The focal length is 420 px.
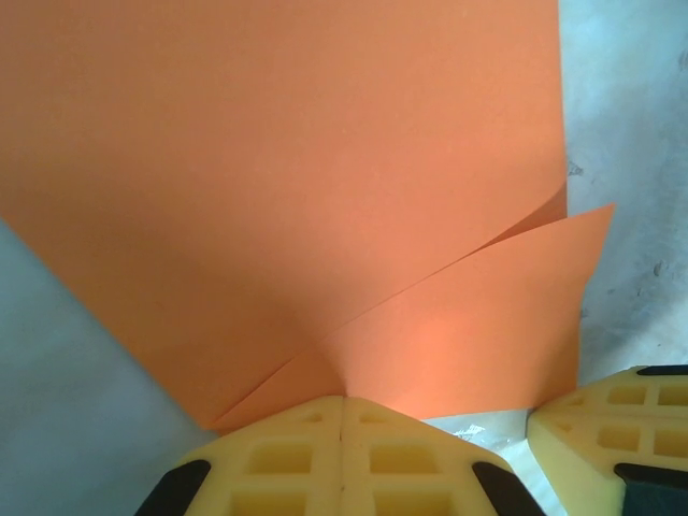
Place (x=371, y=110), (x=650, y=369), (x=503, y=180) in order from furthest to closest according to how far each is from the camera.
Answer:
(x=650, y=369), (x=503, y=180), (x=371, y=110)

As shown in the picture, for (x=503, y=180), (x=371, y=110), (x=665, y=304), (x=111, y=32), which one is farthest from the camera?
(x=665, y=304)

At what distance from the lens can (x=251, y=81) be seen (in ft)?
0.202

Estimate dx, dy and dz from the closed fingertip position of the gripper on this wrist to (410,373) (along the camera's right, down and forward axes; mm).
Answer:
(17, -7, 9)

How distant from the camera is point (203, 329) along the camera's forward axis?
71 millimetres

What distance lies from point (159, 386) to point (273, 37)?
0.191 ft

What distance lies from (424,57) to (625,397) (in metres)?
0.109

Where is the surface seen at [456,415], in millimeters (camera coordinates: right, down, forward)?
(34, 43, 119)

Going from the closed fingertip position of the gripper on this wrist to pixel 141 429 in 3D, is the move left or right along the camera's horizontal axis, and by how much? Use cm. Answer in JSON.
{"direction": "left", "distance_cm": 3.4}

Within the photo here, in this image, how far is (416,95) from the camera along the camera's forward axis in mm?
77

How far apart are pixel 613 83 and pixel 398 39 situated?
0.068m

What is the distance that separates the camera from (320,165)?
0.072 m

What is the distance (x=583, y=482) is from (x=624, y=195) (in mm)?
81

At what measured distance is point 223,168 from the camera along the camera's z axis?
6.4cm

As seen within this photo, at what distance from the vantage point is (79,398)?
64 mm

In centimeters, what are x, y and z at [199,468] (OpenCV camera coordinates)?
(-2.0, 3.0, 6.1)

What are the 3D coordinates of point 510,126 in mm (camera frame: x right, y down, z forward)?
(38, -29, 91)

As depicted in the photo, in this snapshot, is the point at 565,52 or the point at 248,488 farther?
the point at 565,52

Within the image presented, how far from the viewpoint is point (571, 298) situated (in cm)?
12.9

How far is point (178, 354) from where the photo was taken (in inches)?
2.77

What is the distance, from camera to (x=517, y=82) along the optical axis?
0.289 feet

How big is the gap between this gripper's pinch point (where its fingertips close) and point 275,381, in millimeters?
20

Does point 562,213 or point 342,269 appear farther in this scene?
point 562,213

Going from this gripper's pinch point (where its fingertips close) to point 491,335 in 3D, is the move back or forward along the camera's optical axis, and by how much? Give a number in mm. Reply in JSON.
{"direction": "forward", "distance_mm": 20}

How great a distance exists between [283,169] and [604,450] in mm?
100

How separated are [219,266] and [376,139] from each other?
3.5 cm
